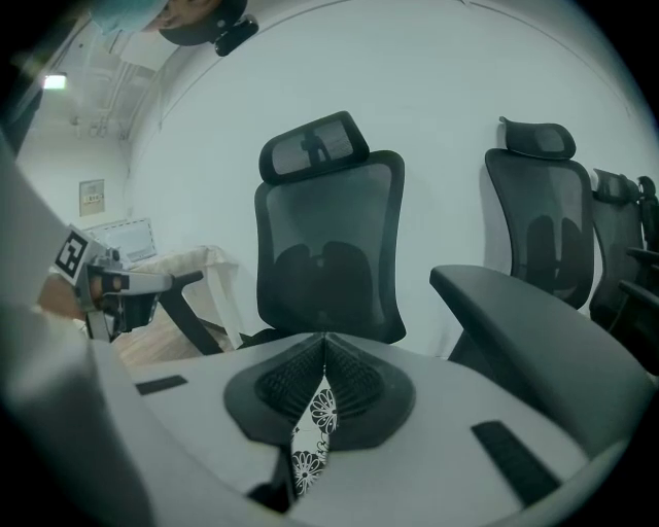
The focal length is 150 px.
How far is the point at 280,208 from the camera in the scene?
512 millimetres

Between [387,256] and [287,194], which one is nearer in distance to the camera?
[387,256]

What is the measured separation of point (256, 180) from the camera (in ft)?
2.00

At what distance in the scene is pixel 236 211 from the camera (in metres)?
0.69

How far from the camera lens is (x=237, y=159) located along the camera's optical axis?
608 mm

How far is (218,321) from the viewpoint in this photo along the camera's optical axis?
1.07 meters

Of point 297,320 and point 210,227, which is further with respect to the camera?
point 210,227

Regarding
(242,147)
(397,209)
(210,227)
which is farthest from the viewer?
(210,227)

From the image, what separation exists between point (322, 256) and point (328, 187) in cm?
21.2

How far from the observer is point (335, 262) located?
427 millimetres

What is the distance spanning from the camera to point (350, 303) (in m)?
0.42

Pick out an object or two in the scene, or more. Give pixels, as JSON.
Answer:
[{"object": "cushion", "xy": [313, 432]}]

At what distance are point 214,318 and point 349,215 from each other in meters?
1.33

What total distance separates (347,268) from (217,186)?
816 millimetres

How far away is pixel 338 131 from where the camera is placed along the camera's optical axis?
0.36m

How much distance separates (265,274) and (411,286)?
0.53m

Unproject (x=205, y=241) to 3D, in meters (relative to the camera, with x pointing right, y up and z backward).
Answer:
(-0.773, 0.124, -0.828)

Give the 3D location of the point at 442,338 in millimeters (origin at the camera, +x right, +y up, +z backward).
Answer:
(509, -345, -564)
